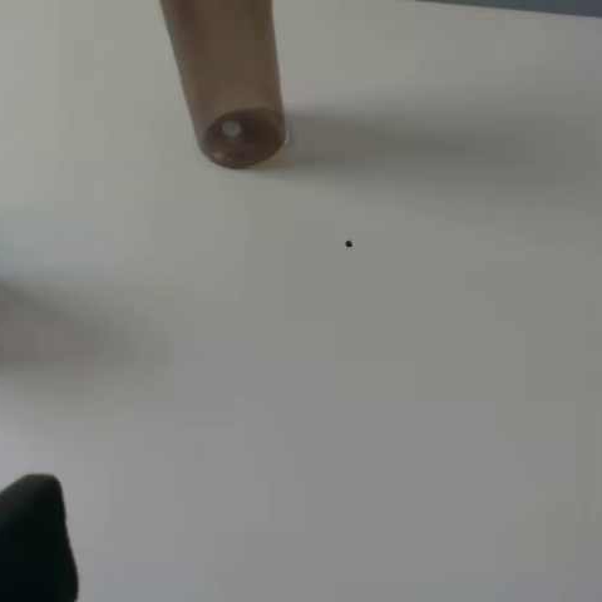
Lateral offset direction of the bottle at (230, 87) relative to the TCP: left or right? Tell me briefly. For alignment with the bottle at (230, 87), the direction of travel is left.
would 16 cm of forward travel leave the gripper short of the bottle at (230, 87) Yes
